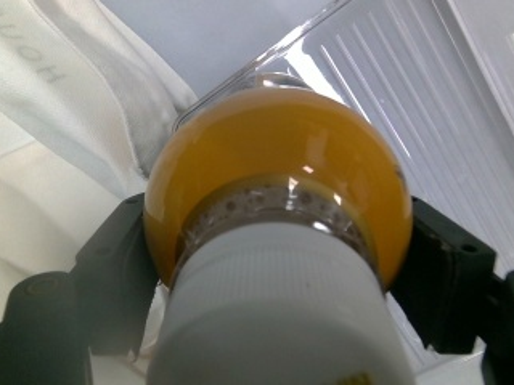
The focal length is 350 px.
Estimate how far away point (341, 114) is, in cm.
7.9
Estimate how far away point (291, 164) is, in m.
0.07
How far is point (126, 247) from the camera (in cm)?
8.0
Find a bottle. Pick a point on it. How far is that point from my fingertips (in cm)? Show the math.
Where the fingertips would meet: pixel (263, 212), depth ≈ 11.2 cm
Bottle: pixel (280, 316), depth ≈ 5.0 cm
Ahead = object depth − fingertip depth = 5.0 − 11.2 = -6.2 cm
Right of the fingertips ≈ -0.2 cm
Down from the fingertips ≈ 1.1 cm
Total distance = √(ahead² + right² + down²) = √((-6.2)² + (-0.2)² + 1.1²) = 6.3 cm
